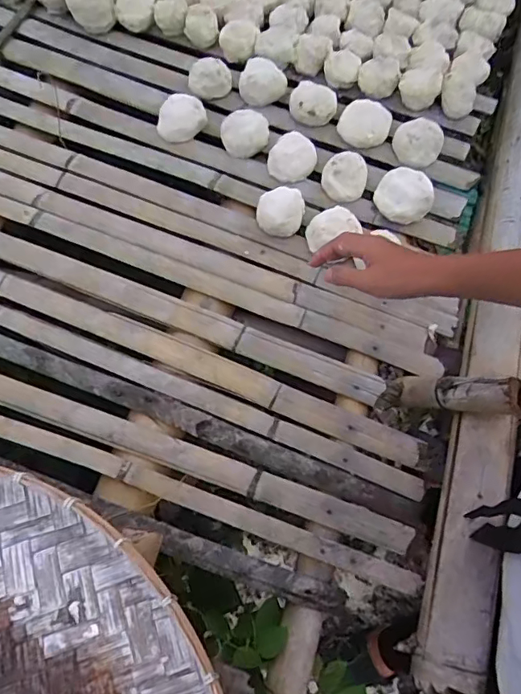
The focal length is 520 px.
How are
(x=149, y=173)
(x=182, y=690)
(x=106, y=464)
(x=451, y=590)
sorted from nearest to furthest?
(x=182, y=690) < (x=451, y=590) < (x=106, y=464) < (x=149, y=173)

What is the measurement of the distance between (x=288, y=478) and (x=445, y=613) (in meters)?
0.242

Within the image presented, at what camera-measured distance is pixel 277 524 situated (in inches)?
26.94

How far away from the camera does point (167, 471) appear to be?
70.7 centimetres

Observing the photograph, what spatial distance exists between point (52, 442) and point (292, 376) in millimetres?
346

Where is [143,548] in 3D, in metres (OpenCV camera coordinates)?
(-0.114, 0.196, 0.509)

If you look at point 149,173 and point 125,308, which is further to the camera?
point 149,173

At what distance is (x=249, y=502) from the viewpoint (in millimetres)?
696

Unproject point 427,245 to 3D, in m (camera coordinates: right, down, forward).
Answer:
(0.263, -0.160, 0.826)

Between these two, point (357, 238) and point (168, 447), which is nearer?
point (357, 238)

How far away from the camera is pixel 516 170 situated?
836 mm

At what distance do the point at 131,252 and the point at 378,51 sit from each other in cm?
54.9

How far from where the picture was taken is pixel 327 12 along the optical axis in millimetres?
934

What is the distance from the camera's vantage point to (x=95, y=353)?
0.763 metres

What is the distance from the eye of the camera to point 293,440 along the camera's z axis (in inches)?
28.60

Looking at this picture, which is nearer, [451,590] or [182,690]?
[182,690]

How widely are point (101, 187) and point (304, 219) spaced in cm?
33.4

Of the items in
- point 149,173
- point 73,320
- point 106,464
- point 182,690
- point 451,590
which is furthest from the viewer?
point 149,173

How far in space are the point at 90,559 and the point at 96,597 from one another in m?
0.033

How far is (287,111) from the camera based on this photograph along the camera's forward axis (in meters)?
0.907

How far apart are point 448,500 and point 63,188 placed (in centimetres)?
75.3

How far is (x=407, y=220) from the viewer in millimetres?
816

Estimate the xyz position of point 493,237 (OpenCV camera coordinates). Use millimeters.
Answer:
(355, -167, 799)
